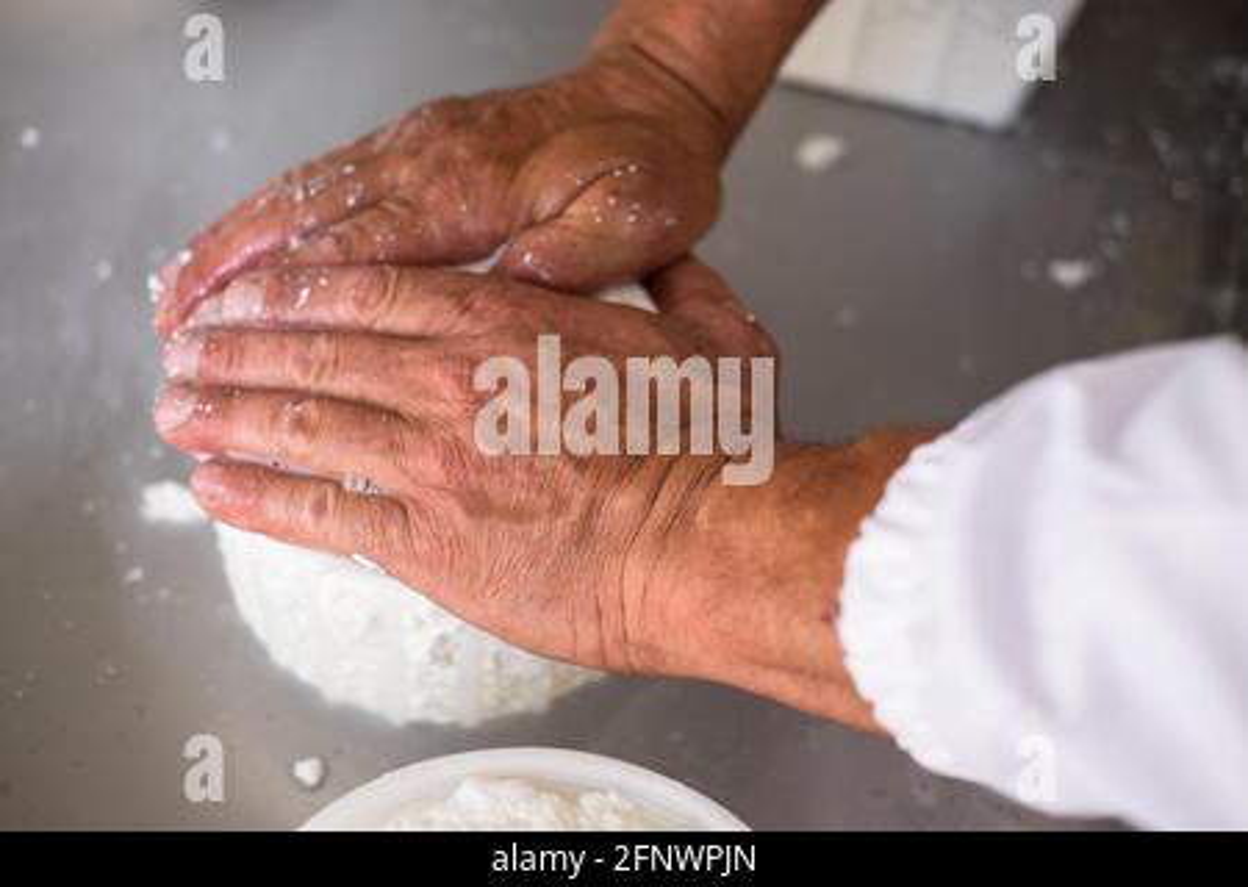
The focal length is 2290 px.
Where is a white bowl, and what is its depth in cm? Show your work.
Location: (520, 766)
Edges: (303, 827), (741, 821)
Size in the image = √((741 − 303)² + (827 − 821)²) = 438 px
Actual size ≈ 12.1 cm
Depth = focal length × actual size / size in the image = 2290 × 12.1 / 438 = 63.3 cm
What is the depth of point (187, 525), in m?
0.742
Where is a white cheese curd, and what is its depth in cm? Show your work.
Location: (381, 638)
Edges: (226, 572), (544, 708)
Size in the image = √((544 − 226)² + (708 − 572)²) = 346 px
Actual size ≈ 10.4 cm
Depth = focal length × actual size / size in the image = 2290 × 10.4 / 346 = 68.8 cm
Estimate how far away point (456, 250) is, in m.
0.684
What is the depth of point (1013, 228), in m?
0.868
